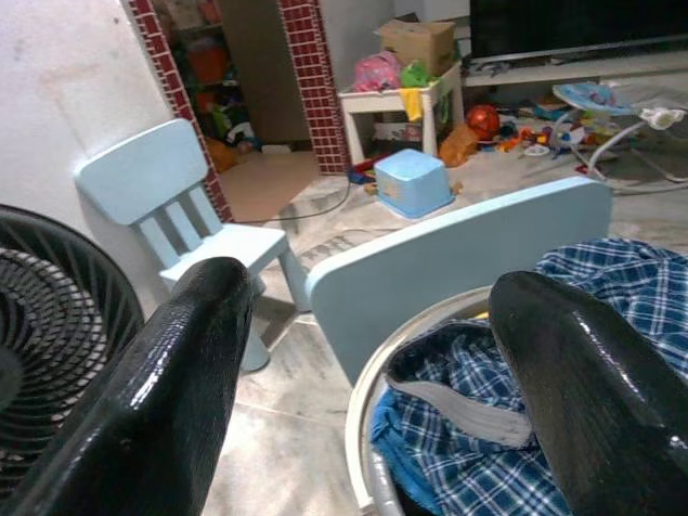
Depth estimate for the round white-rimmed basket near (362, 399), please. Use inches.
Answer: 15.0
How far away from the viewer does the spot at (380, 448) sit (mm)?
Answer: 319
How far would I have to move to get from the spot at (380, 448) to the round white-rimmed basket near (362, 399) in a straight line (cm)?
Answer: 6.5
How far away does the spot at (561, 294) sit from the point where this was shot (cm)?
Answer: 8.0
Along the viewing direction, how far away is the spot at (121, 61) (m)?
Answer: 1.104
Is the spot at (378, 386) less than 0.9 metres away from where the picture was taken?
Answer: Yes
